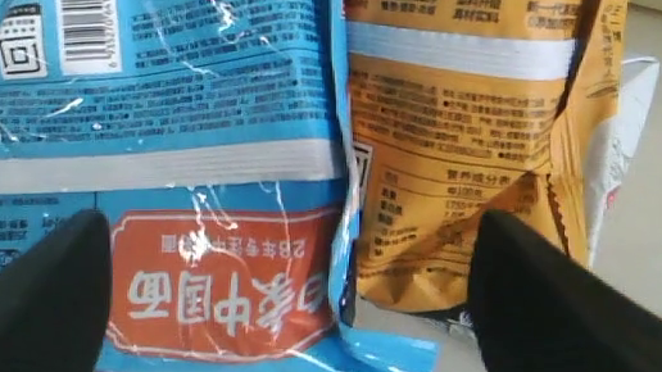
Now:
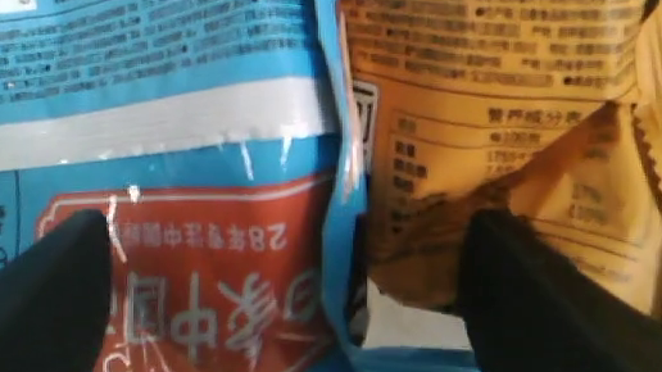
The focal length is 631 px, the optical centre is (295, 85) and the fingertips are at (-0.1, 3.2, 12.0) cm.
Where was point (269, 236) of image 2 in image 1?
[293, 248]
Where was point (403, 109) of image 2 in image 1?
[389, 165]
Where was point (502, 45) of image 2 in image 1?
[459, 127]
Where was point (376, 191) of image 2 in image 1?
[365, 223]
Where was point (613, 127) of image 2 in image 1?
[534, 190]
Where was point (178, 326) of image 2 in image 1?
[220, 310]
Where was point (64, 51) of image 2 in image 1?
[140, 105]
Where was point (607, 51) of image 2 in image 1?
[528, 138]
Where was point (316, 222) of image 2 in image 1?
[327, 240]
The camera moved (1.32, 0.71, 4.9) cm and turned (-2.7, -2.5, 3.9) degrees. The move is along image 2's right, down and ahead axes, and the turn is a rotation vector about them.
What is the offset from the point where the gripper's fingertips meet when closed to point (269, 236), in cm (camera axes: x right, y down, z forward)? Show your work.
Same point in image 1: (293, 248)
Lens distortion: small
Corrected for the turn = (293, 248) rotated by (2.7, 2.5, -3.9) degrees = (330, 216)
Shift in x = 330 - 269 = 61 px
Pixels from centre = 330 - 295 = 35 px
Depth = (focal length * move right - pixels from centre * move ahead) / shift = (631 * 1.32 - 35 * 4.9) / 61 = (832.92 - 171.5) / 61 = 661.42 / 61 = 10.8 cm
Right of the camera = (x - centre x) * depth / focal length = (269 - 295) * 10.8 / 631 = -0.4 cm
Down from the camera = (y - centre y) * depth / focal length = (236 - 85) * 10.8 / 631 = 2.6 cm
Offset = (right, down, depth) - fingertips = (-0.4, 2.6, 10.8) - (-0.1, 3.2, 12.0) = (-0.3, -0.6, -1.2) cm
Between the fingers? yes
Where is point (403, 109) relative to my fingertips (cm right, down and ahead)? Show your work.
Same point in image 1: (389, 165)
Lens distortion: small
Corrected for the turn = (389, 165) rotated by (2.7, 2.5, -3.9) degrees = (421, 128)
Shift in y = 128 - 109 = 19 px
Pixels from centre = 128 - 85 = 43 px
Depth = (focal length * move down - pixels from centre * move ahead) / shift = (631 * 0.71 - 43 * 4.9) / 19 = (448.01 - 210.7) / 19 = 237.31 / 19 = 12.5 cm
Right of the camera = (x - centre x) * depth / focal length = (403 - 295) * 12.5 / 631 = 2.1 cm
Down from the camera = (y - centre y) * depth / focal length = (109 - 85) * 12.5 / 631 = 0.5 cm
Offset = (right, down, depth) - fingertips = (2.1, 0.5, 12.5) - (-0.1, 3.2, 12.0) = (2.2, -2.7, 0.5) cm
Between the fingers? no
